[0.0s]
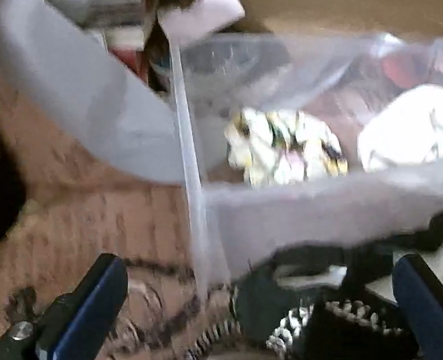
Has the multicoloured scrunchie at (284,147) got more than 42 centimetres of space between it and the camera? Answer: No.
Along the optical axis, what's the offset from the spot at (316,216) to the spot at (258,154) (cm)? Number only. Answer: 7.1
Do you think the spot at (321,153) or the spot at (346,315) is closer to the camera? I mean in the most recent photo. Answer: spot at (346,315)
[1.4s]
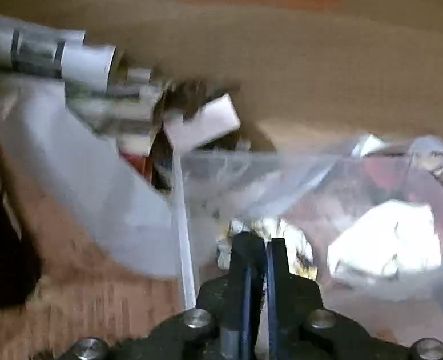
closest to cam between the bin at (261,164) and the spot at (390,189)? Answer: bin at (261,164)
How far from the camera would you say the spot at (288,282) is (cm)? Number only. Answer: 10.0
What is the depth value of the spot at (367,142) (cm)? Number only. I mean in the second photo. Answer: 45.3
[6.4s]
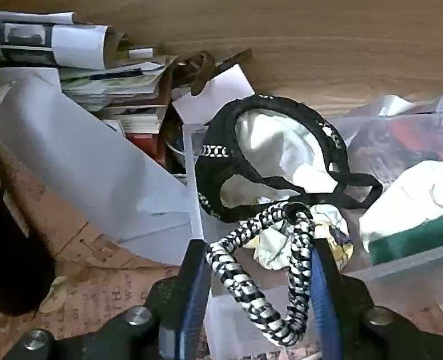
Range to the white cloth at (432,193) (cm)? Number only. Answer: 23.2
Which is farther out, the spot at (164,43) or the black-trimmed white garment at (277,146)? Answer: spot at (164,43)
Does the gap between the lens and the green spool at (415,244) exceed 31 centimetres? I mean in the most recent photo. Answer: No.
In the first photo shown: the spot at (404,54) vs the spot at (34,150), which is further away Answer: spot at (404,54)
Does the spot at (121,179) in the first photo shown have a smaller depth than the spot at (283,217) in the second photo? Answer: Yes.
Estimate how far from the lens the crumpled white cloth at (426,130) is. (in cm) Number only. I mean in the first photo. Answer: 21.9
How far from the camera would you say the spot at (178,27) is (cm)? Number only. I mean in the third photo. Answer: 33.9
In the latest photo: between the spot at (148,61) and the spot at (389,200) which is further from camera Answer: spot at (148,61)
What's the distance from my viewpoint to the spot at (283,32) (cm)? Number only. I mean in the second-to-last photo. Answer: 36.4
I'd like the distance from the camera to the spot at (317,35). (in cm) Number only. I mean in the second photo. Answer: 36.8
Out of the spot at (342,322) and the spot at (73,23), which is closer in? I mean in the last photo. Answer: spot at (342,322)
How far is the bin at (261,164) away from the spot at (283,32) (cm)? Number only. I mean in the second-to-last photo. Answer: 16.2
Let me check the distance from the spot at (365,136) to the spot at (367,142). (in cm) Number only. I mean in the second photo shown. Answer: 1.0
